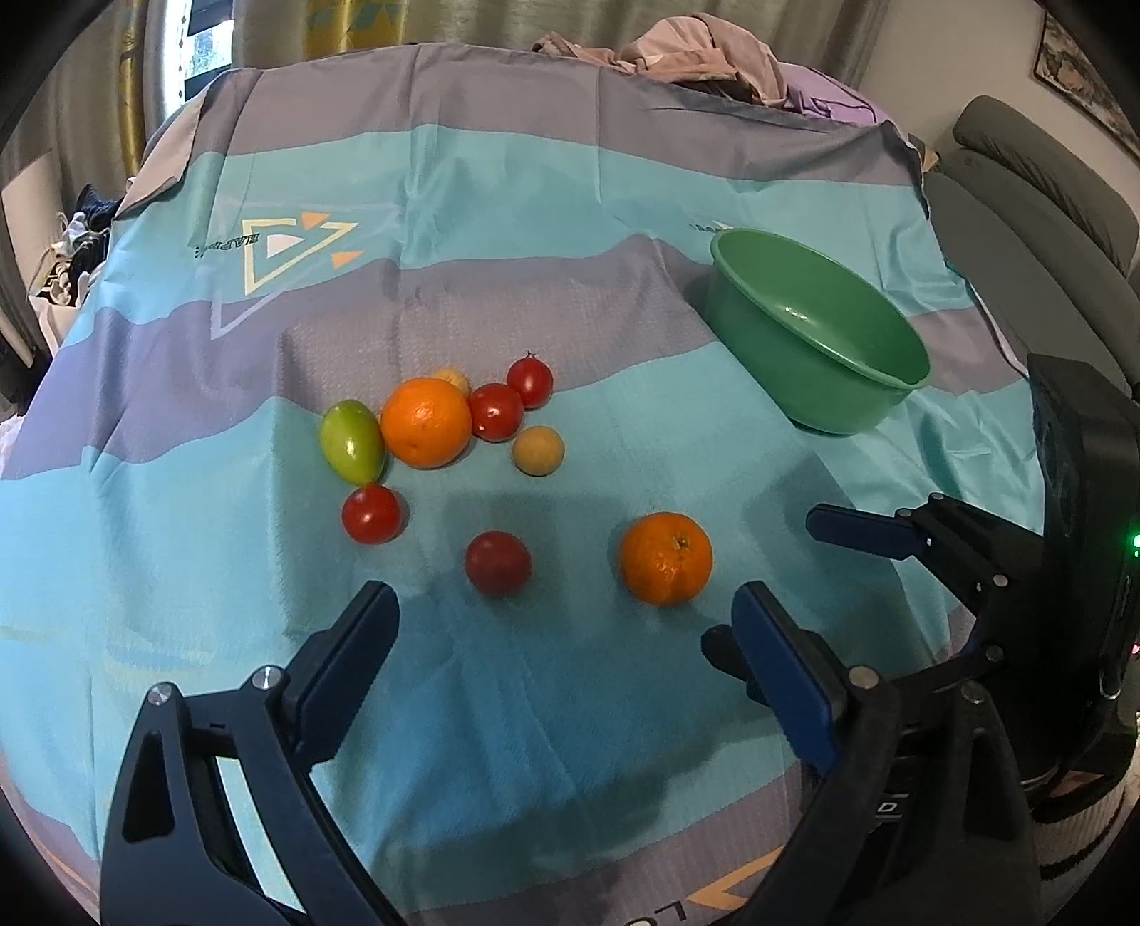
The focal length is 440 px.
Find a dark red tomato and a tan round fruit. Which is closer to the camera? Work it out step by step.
Dark red tomato: at (497, 563), depth ≈ 17.3 cm
Tan round fruit: at (539, 450), depth ≈ 21.5 cm
Depths: 17.3 < 21.5
Closer: dark red tomato
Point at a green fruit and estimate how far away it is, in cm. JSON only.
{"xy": [350, 437], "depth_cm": 18.8}
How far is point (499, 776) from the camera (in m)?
0.119
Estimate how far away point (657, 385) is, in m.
0.264
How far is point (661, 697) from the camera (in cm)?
15.5
